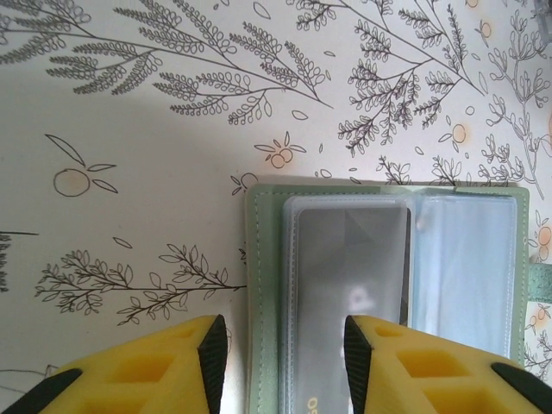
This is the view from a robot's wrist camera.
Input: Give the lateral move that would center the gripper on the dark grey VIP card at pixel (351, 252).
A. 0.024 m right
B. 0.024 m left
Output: A.
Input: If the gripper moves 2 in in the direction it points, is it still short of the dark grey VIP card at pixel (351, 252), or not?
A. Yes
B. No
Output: B.
